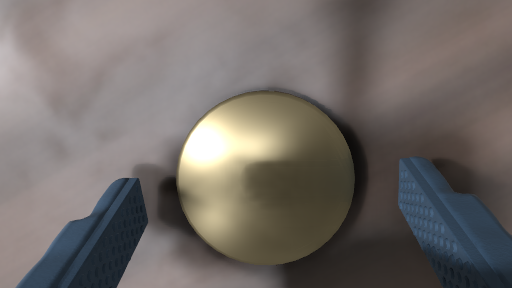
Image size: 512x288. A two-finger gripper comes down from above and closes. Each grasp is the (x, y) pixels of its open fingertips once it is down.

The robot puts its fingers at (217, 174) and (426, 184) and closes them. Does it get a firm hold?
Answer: No

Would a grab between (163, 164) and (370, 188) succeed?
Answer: Yes

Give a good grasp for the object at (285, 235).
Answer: [[155, 162], [378, 190]]

